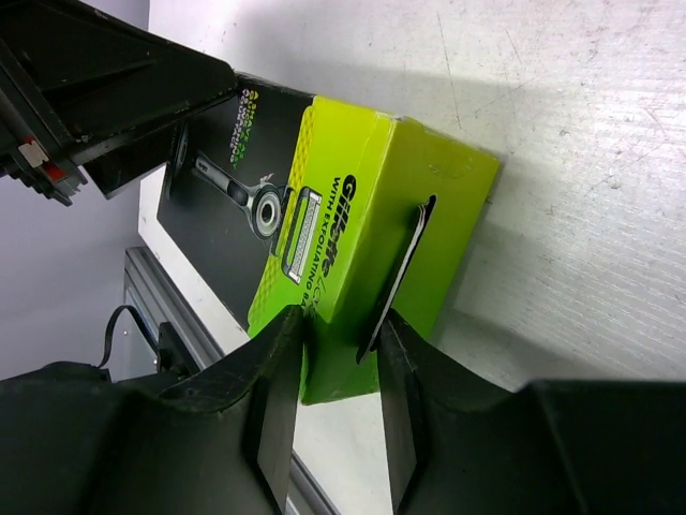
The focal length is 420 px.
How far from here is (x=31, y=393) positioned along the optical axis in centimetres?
3.4

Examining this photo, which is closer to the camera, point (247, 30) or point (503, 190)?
point (503, 190)

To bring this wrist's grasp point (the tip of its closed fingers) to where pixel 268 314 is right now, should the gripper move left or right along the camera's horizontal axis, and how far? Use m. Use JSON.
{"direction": "left", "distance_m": 0.026}

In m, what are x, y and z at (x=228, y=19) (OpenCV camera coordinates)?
(-0.085, -0.179, 0.317)

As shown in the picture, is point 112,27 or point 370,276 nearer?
point 370,276

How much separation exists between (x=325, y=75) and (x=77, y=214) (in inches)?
19.01

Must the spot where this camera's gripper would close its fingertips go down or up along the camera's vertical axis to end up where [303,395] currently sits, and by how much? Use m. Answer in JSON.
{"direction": "down", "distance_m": 0.028}

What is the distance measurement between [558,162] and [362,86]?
106mm

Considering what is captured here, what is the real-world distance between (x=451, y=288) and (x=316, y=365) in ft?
0.211

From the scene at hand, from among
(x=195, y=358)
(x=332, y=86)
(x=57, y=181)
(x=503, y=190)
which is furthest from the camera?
(x=195, y=358)

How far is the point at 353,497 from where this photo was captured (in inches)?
8.86

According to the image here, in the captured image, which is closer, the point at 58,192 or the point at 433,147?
the point at 433,147

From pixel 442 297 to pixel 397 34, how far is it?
11.6 centimetres

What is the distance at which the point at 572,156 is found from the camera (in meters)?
0.130

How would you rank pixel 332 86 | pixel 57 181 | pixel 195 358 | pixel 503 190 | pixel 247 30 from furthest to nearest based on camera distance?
pixel 195 358 → pixel 247 30 → pixel 332 86 → pixel 57 181 → pixel 503 190

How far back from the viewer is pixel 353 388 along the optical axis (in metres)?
0.152

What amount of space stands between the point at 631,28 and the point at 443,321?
11.3 centimetres

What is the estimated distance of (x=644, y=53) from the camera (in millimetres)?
114

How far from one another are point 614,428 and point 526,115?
5.21 inches

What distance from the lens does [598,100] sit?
4.87 inches

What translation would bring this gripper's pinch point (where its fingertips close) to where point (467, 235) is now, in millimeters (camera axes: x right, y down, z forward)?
(50, -26, 6)

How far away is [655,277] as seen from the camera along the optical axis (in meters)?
0.115

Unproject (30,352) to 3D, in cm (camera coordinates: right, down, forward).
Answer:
(-44.5, 13.8, 59.9)

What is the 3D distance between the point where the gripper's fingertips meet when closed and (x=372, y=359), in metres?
0.024

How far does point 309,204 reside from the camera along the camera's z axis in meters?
0.148

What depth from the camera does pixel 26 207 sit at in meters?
0.525

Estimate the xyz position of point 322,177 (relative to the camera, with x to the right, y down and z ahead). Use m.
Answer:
(-0.006, -0.026, 0.141)
